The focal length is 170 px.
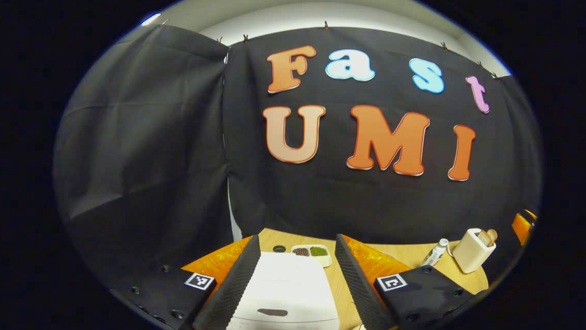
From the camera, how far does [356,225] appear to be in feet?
2.287

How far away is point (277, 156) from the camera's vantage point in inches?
33.34

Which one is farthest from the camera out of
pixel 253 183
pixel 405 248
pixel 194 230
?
pixel 253 183

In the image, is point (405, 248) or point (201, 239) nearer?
point (405, 248)

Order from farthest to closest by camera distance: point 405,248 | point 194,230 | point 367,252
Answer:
point 194,230
point 405,248
point 367,252

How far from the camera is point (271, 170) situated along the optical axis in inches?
34.50

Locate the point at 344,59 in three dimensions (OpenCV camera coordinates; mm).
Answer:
(240, -582, 609)

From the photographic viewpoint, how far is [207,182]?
2.793 feet

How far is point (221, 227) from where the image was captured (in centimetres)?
96.9

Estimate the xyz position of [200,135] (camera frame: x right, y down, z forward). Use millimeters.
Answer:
(-503, -183, 778)

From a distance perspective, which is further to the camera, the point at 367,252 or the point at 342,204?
the point at 342,204

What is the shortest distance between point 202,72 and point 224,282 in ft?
3.547

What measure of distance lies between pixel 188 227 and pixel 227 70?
44.09 inches

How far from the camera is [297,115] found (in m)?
0.759

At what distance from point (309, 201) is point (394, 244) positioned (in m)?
0.512

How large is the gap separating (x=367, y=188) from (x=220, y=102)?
39.26 inches

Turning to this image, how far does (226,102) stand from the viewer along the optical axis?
2.962ft

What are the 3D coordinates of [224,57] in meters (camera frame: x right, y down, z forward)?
(-0.493, -0.877, 0.863)

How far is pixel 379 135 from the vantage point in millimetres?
605

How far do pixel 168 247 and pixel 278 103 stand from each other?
1.027m

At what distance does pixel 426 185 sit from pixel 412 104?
40.5cm

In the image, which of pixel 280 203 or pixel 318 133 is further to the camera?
pixel 280 203

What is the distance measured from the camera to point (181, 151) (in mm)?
663
